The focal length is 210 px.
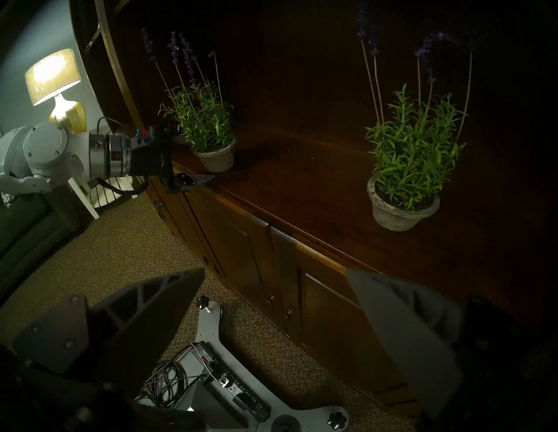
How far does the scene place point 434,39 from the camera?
164mm

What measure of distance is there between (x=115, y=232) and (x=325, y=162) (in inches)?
67.78

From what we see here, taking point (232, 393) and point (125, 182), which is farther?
point (125, 182)

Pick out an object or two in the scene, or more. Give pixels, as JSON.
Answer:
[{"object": "lit lamp", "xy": [54, 80]}]

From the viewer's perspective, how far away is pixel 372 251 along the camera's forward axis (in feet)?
0.954

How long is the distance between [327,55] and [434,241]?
40.6 centimetres

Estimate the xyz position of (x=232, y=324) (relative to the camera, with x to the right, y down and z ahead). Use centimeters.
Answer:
(-20.3, 51.9, 96.5)

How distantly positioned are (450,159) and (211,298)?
112.4 centimetres

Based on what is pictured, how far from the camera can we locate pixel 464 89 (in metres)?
0.278

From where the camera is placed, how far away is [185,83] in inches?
21.49

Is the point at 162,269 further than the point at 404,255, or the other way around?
the point at 162,269

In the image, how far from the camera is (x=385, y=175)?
26.2 centimetres

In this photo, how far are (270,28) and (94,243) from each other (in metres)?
1.831

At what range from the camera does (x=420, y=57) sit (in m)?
0.190

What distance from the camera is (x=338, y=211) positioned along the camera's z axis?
356mm

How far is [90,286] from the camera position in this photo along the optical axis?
116.8 cm

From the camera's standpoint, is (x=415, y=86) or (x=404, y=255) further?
(x=415, y=86)

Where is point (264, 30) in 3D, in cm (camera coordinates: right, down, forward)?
(-2.6, -43.4, 44.2)
